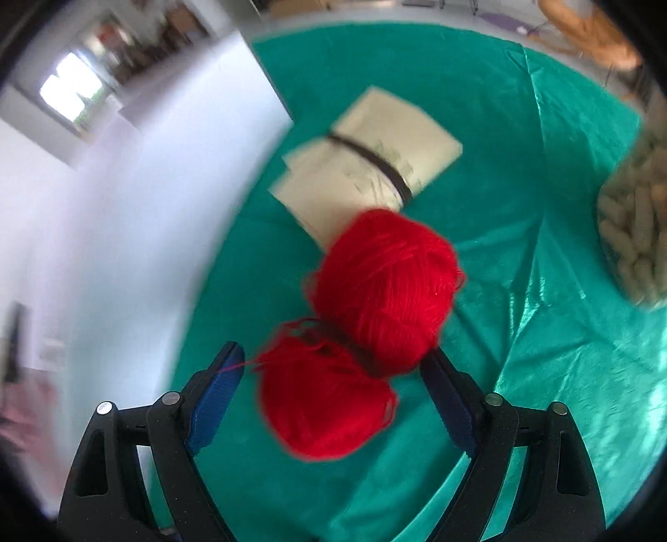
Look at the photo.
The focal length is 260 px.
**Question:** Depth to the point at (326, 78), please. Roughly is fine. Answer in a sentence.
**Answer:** The point at (326, 78) lies at roughly 20 cm from the camera.

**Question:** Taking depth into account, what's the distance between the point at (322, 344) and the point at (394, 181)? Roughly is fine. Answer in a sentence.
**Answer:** In the real scene, the point at (322, 344) and the point at (394, 181) are separated by 8 cm, point to point.

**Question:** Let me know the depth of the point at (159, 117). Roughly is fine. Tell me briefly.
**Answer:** The depth of the point at (159, 117) is 9 cm.

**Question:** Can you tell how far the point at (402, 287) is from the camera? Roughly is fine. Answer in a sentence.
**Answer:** The distance from the camera to the point at (402, 287) is 9 cm.

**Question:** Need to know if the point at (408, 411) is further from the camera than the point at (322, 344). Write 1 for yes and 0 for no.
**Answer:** 1

